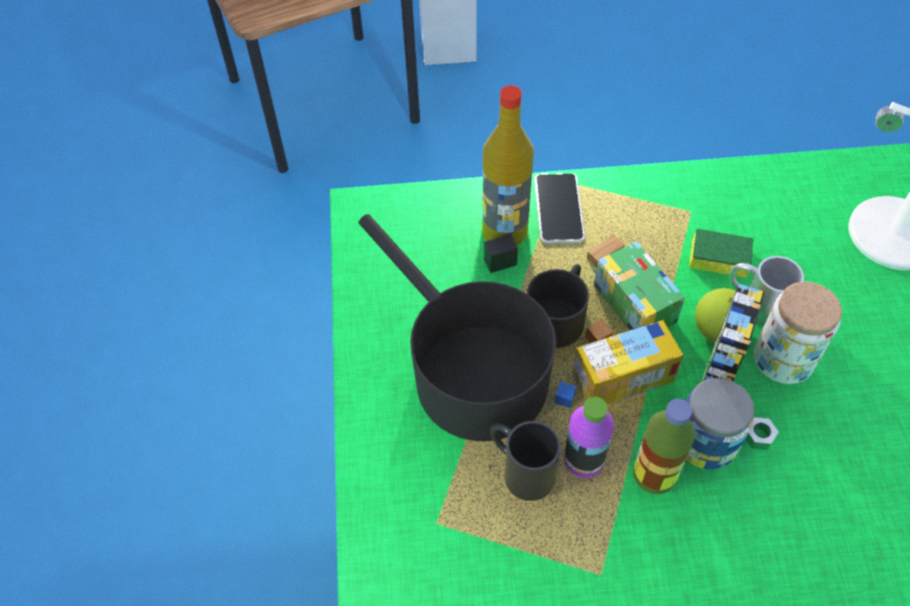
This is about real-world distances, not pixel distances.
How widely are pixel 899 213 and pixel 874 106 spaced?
1.205 m

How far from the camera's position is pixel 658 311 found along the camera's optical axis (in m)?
1.369

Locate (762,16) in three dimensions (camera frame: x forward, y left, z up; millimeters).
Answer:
(2756, -900, 839)

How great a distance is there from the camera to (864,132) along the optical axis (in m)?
2.486

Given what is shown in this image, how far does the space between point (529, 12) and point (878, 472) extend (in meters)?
1.882

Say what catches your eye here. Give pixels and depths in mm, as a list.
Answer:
- box (627, 364): 1311 mm
- sponge (720, 252): 1474 mm

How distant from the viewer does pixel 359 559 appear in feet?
4.063

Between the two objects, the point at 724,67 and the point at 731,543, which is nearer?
the point at 731,543

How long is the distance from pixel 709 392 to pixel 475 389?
1.092 ft

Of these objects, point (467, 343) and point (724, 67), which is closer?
point (467, 343)

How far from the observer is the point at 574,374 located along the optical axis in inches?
54.18

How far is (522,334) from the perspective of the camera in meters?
1.412

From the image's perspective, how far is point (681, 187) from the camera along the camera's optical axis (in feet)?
5.230

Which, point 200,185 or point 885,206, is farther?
point 200,185

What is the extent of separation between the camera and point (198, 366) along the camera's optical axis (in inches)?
83.15

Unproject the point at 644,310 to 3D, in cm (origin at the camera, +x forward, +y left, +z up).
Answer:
(137.0, -27.5, -1.0)

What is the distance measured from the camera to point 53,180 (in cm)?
243.8

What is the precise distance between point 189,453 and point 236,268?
19.19 inches
